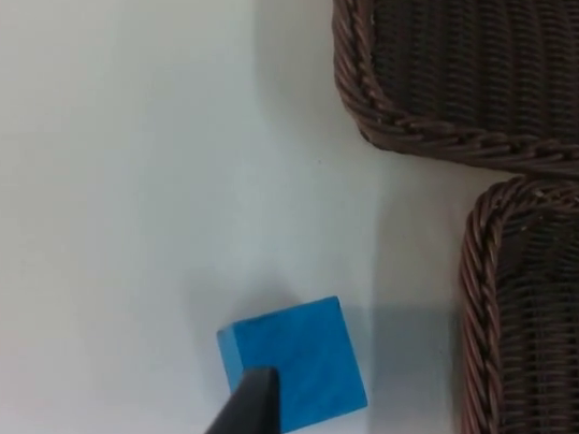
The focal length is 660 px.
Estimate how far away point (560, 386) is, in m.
0.35
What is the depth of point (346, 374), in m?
0.28
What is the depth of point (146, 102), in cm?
33.9
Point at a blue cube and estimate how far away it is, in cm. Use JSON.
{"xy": [304, 341], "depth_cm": 28.2}
